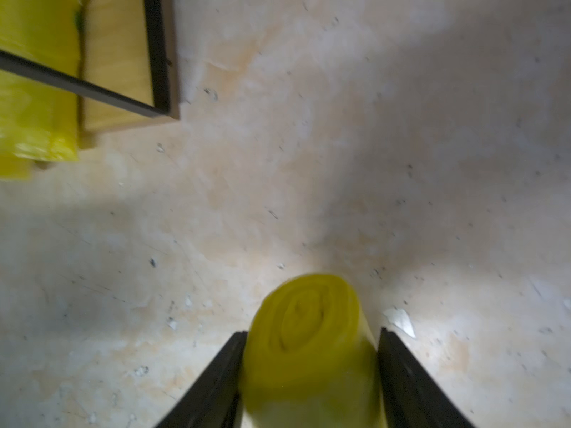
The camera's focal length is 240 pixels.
Straight-line distance, gripper fingertips to the shelved yellow roll at [308, 381] (cm)? Reply in plain English.
2.7 cm in a straight line.
